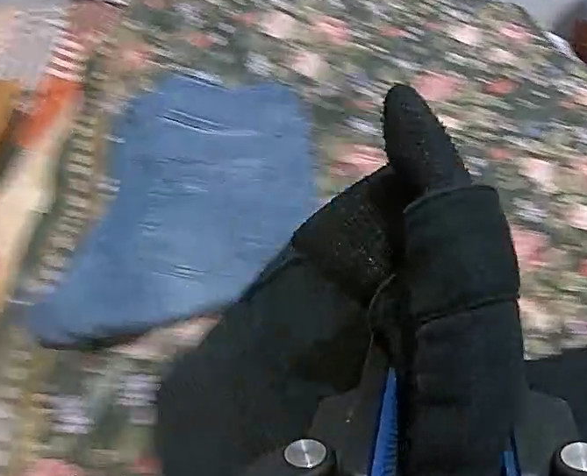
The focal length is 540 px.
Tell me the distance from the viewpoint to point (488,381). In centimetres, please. 7.9
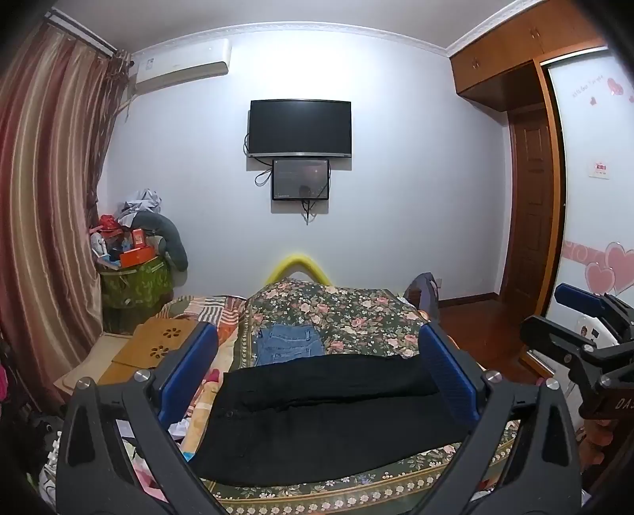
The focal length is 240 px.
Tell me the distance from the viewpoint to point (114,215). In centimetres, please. 140.6
